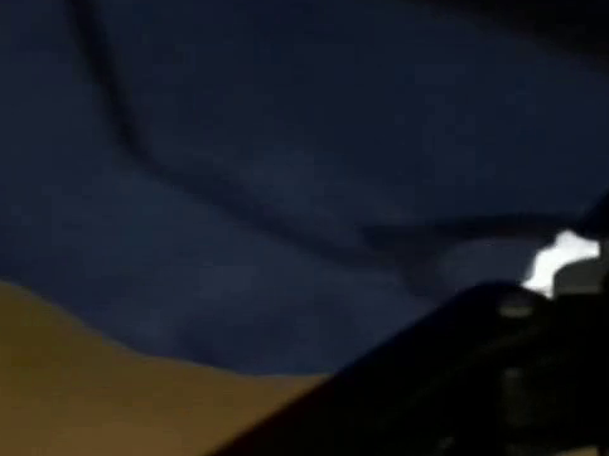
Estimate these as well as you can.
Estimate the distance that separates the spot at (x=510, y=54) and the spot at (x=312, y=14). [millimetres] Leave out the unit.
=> 34
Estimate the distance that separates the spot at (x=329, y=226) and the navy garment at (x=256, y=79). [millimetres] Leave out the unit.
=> 30
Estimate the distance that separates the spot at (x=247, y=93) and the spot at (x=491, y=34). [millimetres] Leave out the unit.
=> 45
